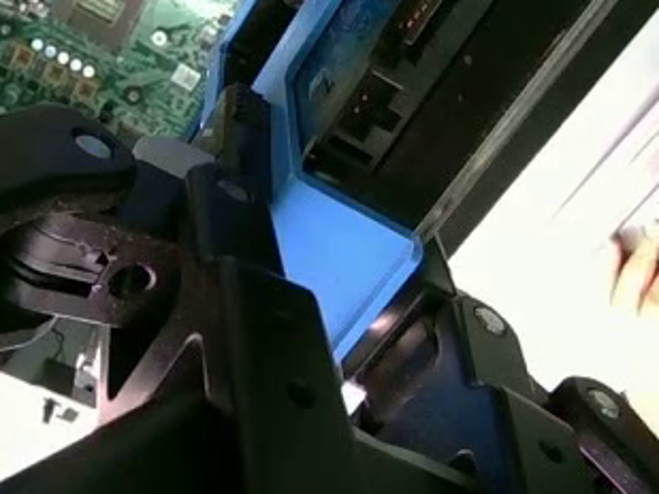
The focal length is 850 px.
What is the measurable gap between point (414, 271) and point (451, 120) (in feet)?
0.084

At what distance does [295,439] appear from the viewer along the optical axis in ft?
0.254

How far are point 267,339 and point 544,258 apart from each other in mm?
482

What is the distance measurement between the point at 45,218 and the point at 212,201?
0.025m

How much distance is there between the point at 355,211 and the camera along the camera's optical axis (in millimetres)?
137

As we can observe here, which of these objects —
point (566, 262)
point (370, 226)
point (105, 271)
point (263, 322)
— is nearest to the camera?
point (263, 322)

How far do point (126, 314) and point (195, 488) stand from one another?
0.040 m

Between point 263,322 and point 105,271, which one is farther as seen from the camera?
point 105,271

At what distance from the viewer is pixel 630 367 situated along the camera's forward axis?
546 millimetres

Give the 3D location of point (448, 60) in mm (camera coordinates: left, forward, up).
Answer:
(-19, 137, 30)

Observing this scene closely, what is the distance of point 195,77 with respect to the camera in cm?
44.9

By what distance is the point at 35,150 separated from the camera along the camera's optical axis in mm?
100

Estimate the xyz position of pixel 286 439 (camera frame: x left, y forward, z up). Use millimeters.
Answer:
(4, 77, -18)

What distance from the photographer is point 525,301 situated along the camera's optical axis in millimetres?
567

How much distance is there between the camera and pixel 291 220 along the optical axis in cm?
13.8

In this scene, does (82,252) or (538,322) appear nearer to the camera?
(82,252)

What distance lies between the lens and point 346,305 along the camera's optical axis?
0.142 metres

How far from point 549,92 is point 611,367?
352 millimetres

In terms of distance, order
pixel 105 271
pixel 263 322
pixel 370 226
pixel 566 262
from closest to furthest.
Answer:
pixel 263 322 → pixel 105 271 → pixel 370 226 → pixel 566 262

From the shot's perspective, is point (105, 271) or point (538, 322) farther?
point (538, 322)

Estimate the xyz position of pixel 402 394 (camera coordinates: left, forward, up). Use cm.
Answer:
(-1.1, 12.9, -2.2)

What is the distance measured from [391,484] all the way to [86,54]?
0.395m

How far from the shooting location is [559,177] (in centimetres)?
51.8
